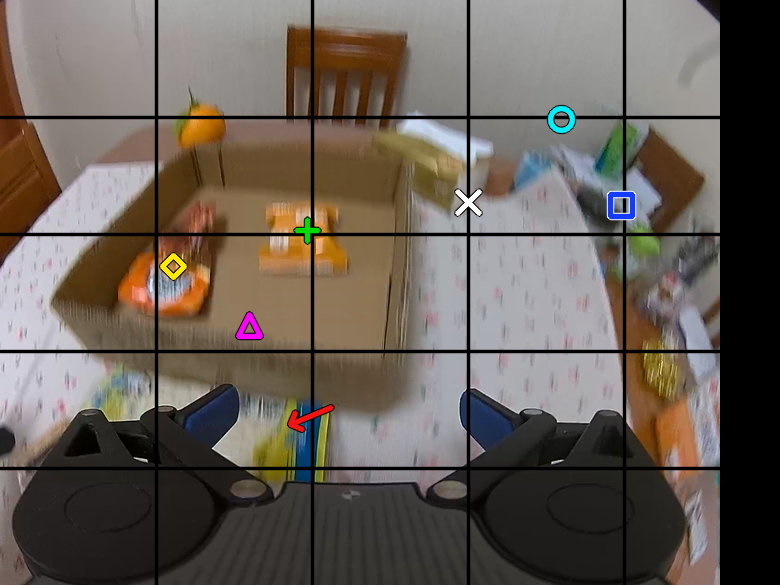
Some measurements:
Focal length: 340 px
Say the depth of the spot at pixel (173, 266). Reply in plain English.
The spot at pixel (173, 266) lies at roughly 26.3 cm from the camera.
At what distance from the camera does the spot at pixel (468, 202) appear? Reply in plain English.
The spot at pixel (468, 202) sits 43.0 cm from the camera.
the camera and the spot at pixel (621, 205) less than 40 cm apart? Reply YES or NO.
NO
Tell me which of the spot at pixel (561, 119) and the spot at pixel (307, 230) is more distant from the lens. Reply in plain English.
In terms of distance to the camera, between the spot at pixel (561, 119) and the spot at pixel (307, 230) the larger belongs to the spot at pixel (561, 119).
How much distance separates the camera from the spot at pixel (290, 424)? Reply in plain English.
In this image, the depth of the spot at pixel (290, 424) is roughly 21.6 cm.
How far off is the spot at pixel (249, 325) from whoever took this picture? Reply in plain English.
The spot at pixel (249, 325) appears at a camera distance of 26.1 cm.
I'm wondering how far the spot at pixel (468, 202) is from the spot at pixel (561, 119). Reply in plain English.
A straight line from the spot at pixel (561, 119) to the spot at pixel (468, 202) would be 102.5 cm long.
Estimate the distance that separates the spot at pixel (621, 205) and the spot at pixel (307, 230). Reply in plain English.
The actual distance between the spot at pixel (621, 205) and the spot at pixel (307, 230) is close to 104.5 cm.
